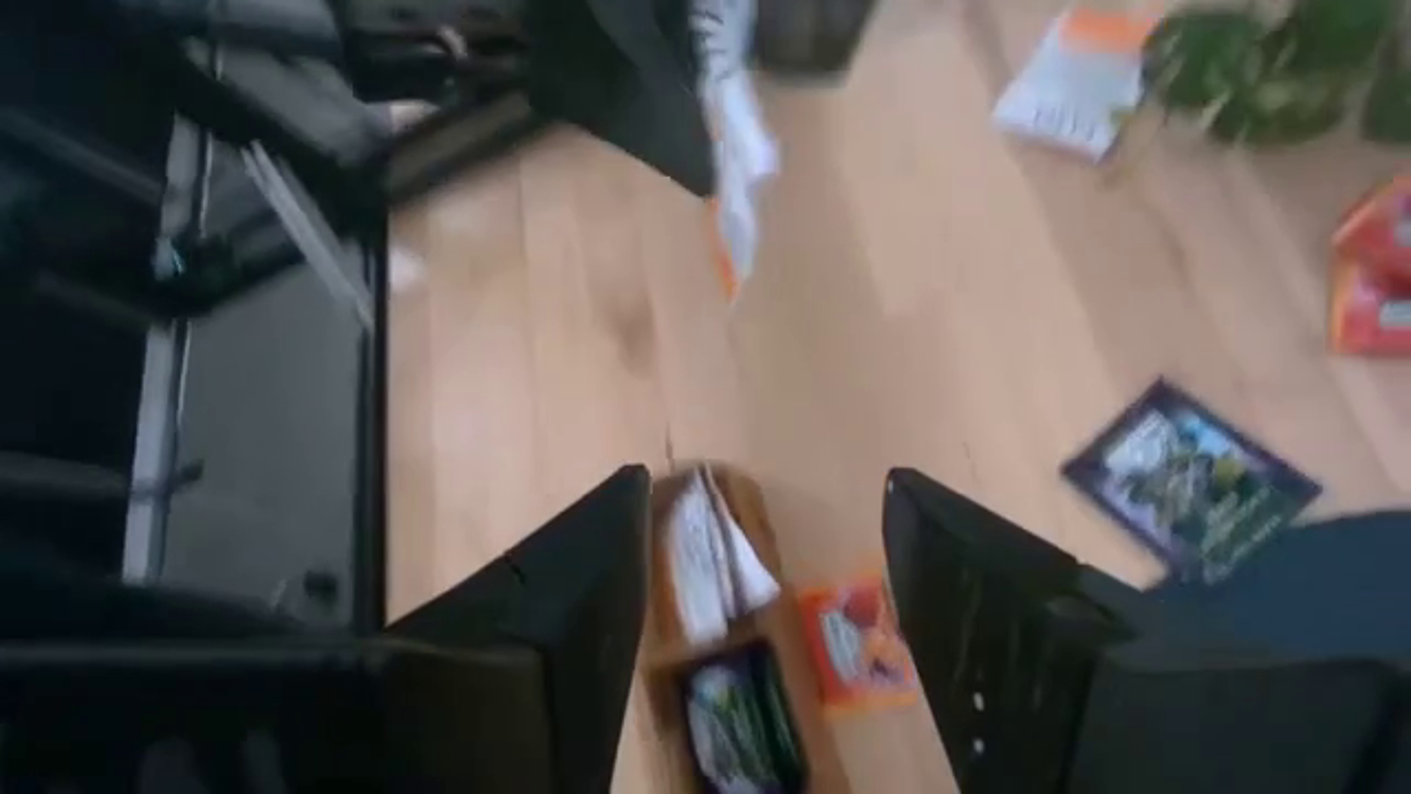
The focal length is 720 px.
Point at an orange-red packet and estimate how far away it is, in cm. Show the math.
Pixel: (860, 651)
Edges: (843, 585), (873, 707)
Apparent size = sqrt((873 - 843)^2 + (707 - 585)^2) = 126 px
True size ≈ 5.9 cm
Distance = focal length * true size / apparent size = 720 * 5.9 / 126 = 33.7 cm
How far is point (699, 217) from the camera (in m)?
0.473
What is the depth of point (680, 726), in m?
0.345
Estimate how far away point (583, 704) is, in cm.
7.1
